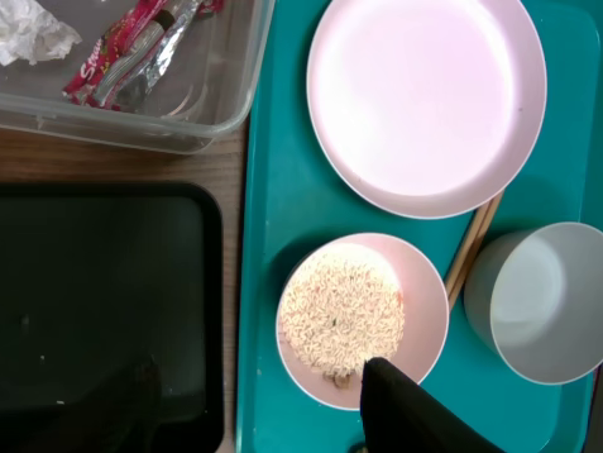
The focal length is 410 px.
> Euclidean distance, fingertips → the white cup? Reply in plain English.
Estimated at 13.6 inches.
